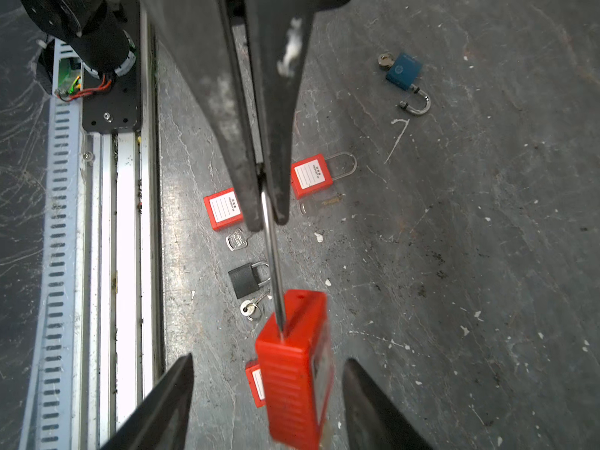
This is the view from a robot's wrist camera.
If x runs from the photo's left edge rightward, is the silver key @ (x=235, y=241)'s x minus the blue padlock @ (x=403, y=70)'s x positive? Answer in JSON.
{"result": "no"}

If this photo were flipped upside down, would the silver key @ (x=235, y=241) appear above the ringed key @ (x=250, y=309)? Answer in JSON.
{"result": "no"}

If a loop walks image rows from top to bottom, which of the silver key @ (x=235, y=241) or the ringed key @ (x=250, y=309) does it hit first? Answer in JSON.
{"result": "the silver key"}

